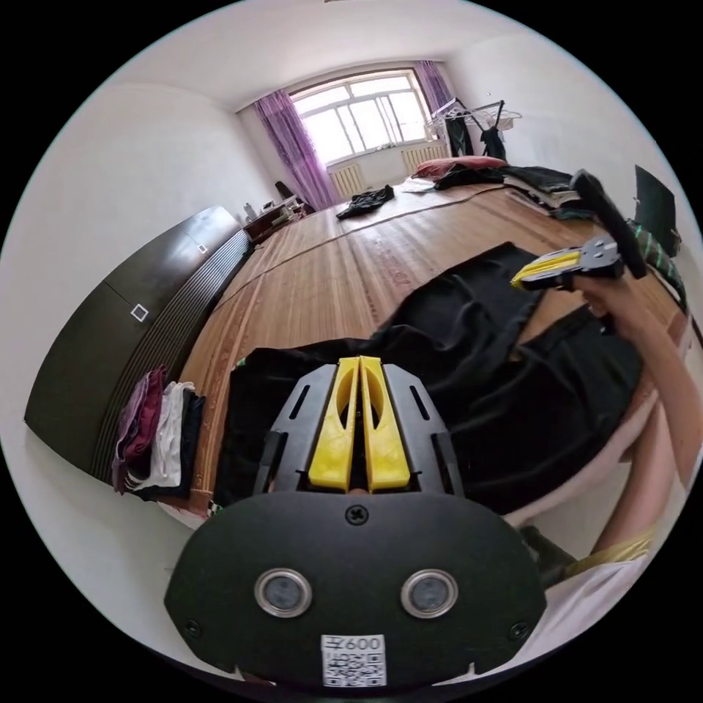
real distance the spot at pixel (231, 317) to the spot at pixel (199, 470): 63 cm.
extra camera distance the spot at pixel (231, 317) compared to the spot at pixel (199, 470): 41 cm.
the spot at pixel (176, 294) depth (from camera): 84 cm.
